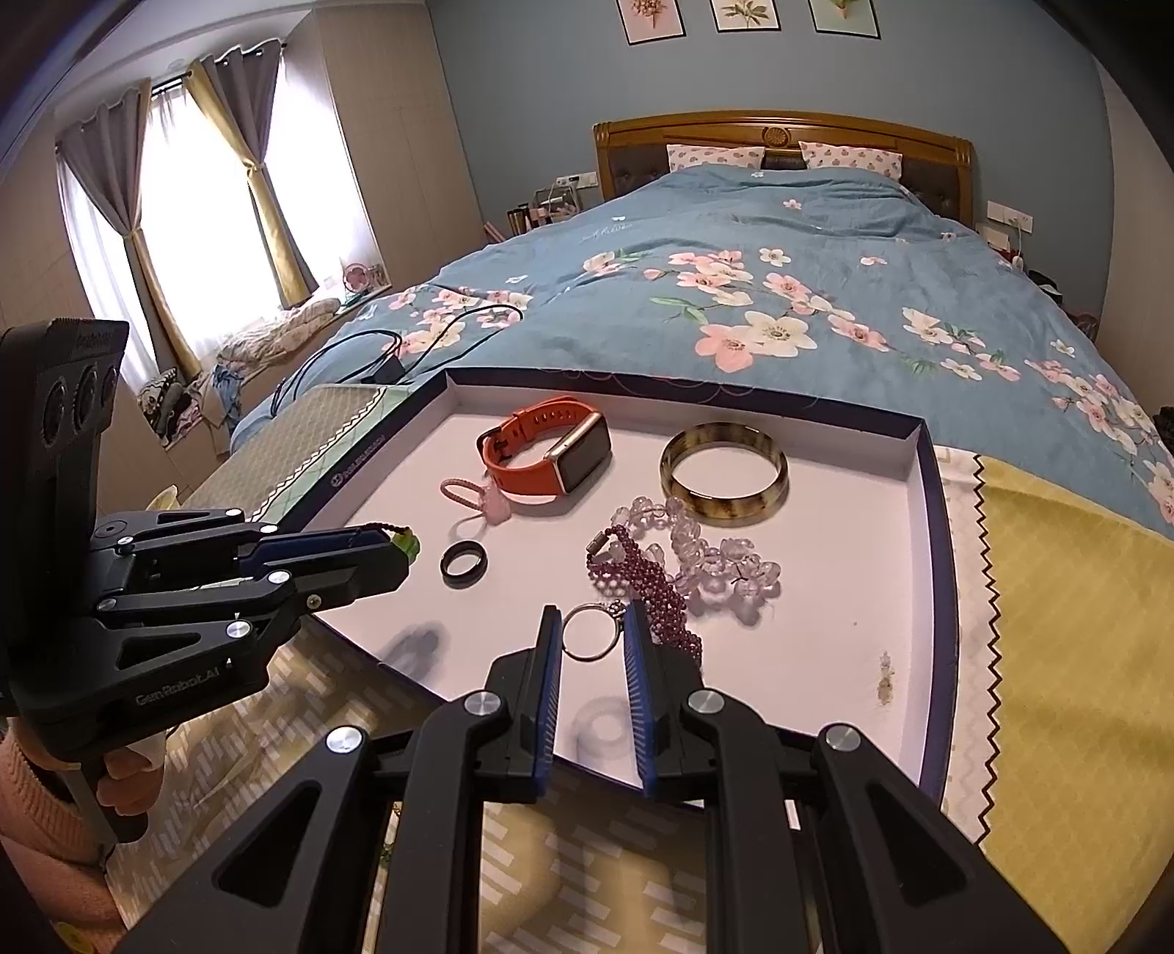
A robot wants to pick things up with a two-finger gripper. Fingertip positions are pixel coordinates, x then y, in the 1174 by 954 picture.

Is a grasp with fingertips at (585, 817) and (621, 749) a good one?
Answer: Yes

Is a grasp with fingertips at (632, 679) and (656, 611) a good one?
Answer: No

